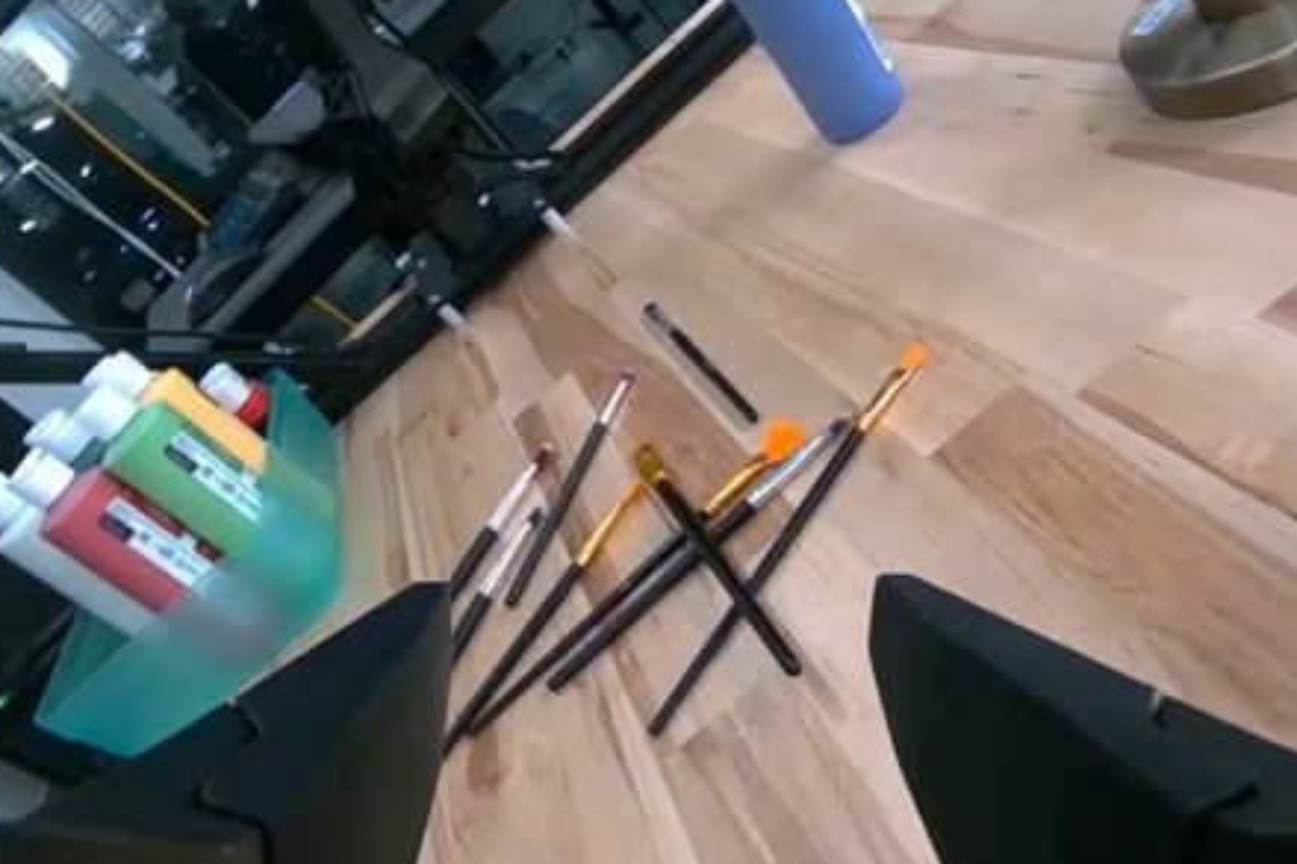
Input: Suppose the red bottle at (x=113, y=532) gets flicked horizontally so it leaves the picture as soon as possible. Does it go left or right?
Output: Left
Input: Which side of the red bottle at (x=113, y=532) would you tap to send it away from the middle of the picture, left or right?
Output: Right
